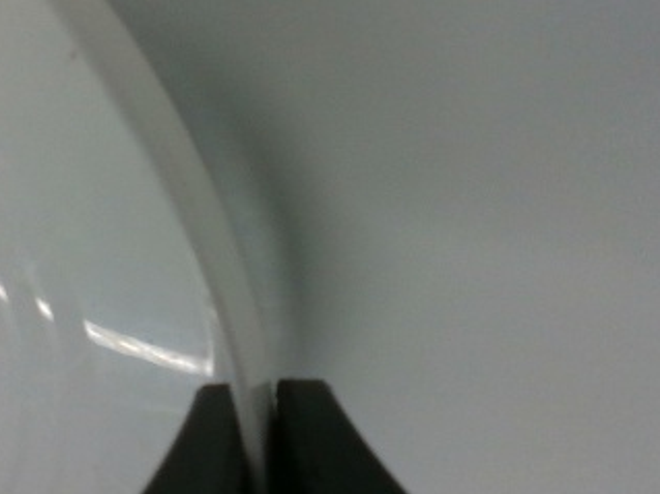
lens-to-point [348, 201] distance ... 23cm
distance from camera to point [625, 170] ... 21cm
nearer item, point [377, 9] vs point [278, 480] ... point [278, 480]
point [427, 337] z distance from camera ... 23cm
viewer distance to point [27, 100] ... 12cm
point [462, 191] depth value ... 22cm
